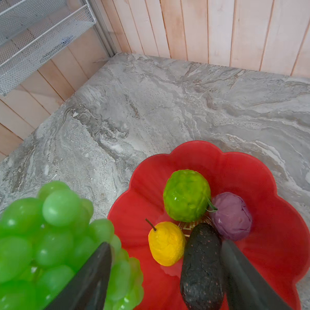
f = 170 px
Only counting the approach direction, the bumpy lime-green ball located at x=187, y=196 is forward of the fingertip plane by 0.12 meters.
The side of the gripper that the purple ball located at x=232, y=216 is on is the right.
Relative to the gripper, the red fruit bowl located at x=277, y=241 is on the right.
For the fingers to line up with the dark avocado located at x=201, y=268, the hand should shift 0.04 meters to the right.
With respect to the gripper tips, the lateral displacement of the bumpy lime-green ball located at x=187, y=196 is 0.03 meters to the right.
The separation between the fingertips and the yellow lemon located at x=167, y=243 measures 0.14 meters.
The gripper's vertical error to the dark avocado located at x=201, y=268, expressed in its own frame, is 0.11 meters down.
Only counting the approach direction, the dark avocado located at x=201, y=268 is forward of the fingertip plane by 0.06 meters.
